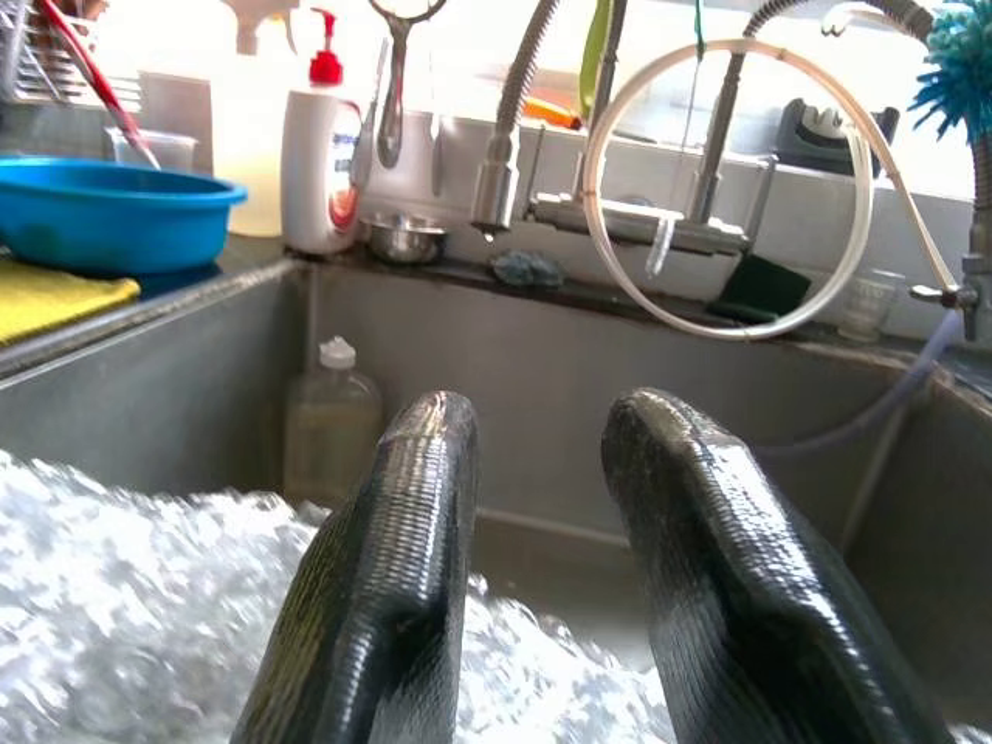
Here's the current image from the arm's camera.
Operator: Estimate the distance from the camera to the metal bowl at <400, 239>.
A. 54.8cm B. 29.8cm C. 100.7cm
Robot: A
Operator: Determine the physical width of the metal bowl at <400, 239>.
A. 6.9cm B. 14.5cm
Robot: A
